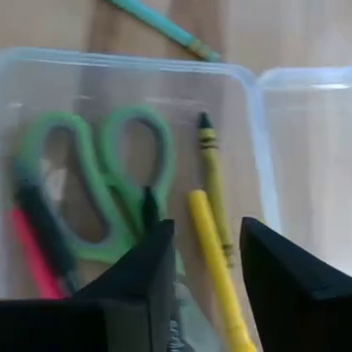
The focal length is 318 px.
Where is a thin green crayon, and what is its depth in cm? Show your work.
Position in the image: (211, 181)
Edges: (203, 111), (224, 253)
Apparent size = sqrt((224 - 203)**2 + (253 - 111)**2) = 144 px
True size ~ 8.1 cm
Depth = focal length * true size / apparent size = 318 * 8.1 / 144 = 17.9 cm
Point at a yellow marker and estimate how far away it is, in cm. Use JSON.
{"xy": [218, 258], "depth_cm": 16.0}
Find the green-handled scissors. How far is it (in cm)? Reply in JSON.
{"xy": [107, 186], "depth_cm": 15.3}
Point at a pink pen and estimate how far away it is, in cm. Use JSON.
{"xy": [34, 256], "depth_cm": 13.5}
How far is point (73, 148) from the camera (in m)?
0.154
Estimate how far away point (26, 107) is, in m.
0.149
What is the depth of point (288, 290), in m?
0.066
